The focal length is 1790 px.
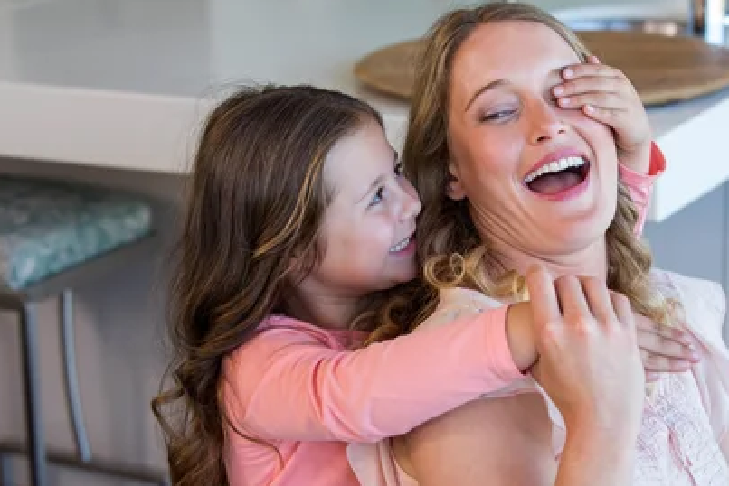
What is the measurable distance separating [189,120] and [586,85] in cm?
88

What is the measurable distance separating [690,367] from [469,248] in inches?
8.1

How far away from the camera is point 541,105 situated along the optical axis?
1382 mm

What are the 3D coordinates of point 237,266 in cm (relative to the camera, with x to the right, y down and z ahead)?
(-10, 2, 142)

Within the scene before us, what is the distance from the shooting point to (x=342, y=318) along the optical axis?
1510mm

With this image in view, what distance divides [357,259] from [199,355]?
0.15m

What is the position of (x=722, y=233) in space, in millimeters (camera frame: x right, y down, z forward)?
(461, -12, 2295)

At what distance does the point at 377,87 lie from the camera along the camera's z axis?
215 cm

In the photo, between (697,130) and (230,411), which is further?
(697,130)

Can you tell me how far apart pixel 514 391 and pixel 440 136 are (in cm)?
26

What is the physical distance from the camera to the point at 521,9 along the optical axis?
4.71 ft

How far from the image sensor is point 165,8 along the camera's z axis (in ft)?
9.21

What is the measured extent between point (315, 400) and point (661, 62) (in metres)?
1.01

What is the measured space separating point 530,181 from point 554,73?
86 millimetres

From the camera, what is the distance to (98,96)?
2.23 metres

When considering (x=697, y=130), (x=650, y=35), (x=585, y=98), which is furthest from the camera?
(x=650, y=35)

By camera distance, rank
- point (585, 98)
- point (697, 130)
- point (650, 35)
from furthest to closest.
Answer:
point (650, 35) → point (697, 130) → point (585, 98)

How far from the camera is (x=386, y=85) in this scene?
2.13 metres

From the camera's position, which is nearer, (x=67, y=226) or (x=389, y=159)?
(x=389, y=159)

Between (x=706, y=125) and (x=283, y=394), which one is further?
(x=706, y=125)

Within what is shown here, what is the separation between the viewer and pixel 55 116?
7.46ft

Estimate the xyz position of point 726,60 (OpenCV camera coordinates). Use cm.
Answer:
(45, -23, 221)

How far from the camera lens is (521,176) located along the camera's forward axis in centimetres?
138
